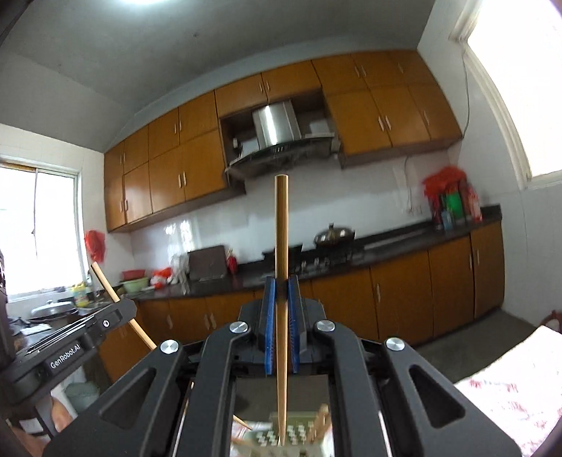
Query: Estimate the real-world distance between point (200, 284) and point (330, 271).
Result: Approximately 1.13 m.
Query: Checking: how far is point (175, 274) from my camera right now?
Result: I'd say 2.08 m.
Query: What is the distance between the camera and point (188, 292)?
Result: I'd say 1.56 m.
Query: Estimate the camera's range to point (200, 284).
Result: Around 1.82 m.
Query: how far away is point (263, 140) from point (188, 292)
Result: About 1.31 m, straight-line.
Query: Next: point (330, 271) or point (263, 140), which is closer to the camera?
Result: Point (330, 271) sits closer.
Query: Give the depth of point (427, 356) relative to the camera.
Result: That's 1.08 m.
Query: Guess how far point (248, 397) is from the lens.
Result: That's 1.19 m.
